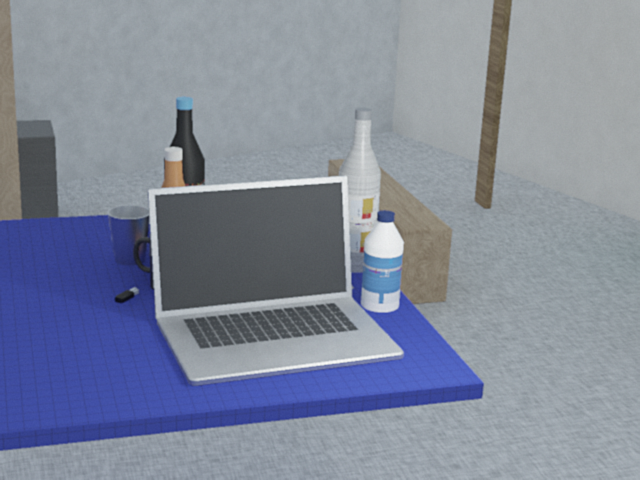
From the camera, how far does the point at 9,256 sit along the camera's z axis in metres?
2.057

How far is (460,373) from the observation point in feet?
5.535

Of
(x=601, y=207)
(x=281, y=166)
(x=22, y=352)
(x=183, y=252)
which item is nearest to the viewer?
(x=22, y=352)

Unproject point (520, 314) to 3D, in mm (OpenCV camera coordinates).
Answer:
(686, 255, 3782)

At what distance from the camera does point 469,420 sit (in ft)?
10.103

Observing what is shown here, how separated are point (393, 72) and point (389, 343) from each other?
430.6 centimetres

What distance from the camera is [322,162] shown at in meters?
5.412

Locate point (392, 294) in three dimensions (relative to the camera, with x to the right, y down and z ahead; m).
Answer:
(0.124, 0.093, 1.886)

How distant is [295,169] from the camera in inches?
207.92

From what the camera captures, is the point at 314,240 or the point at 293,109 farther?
the point at 293,109

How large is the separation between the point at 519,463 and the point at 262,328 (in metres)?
1.333

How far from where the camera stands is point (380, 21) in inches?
226.45

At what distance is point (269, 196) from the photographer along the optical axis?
6.062 feet

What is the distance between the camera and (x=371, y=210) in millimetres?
2021

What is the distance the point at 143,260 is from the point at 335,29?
3730 mm

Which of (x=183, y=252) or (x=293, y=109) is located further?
(x=293, y=109)

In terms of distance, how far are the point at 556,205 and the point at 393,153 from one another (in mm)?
1010
